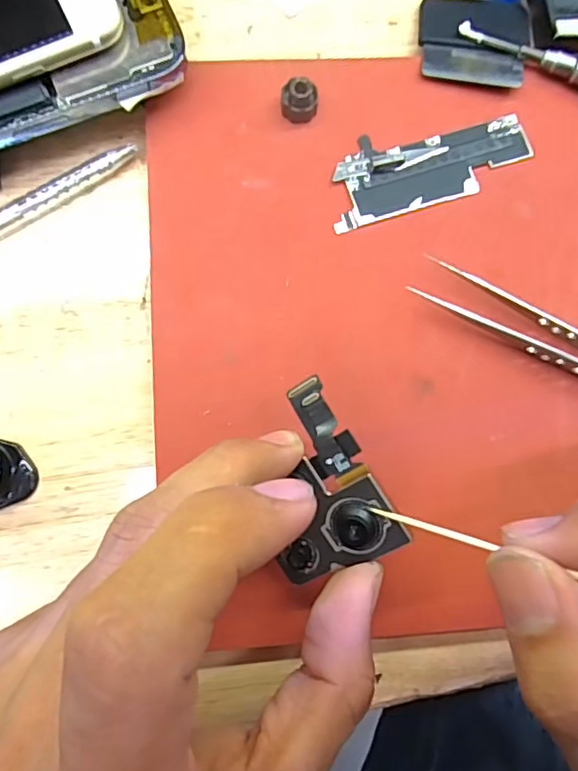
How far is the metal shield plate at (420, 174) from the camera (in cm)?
19.6
